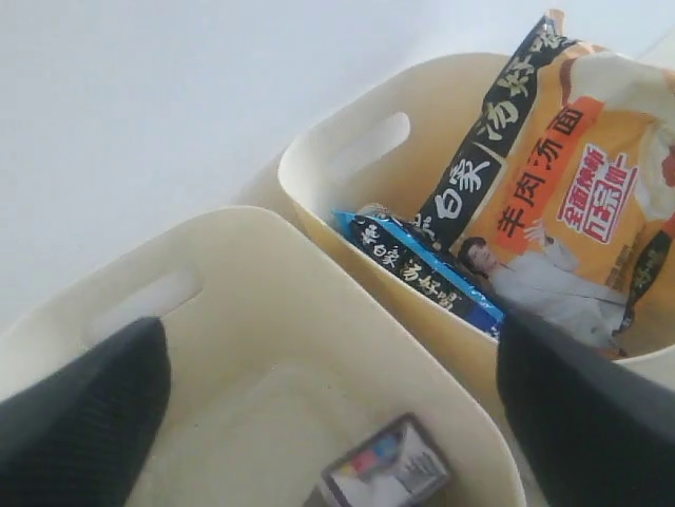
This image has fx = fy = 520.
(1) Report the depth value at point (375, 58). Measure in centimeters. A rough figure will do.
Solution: The distance between the lens and point (375, 58) is 34 centimeters.
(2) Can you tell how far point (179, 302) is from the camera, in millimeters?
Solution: The distance from the camera to point (179, 302) is 331 millimeters.
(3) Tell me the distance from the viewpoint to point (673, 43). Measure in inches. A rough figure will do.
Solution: The z-distance from the camera to point (673, 43) is 23 inches.
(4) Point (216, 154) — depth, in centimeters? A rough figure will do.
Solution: Seen from the camera, point (216, 154) lies at a depth of 30 centimeters.
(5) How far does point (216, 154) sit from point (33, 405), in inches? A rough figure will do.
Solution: In the real scene, point (33, 405) and point (216, 154) are separated by 9 inches, point to point.
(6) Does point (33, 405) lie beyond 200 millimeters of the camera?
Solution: No.
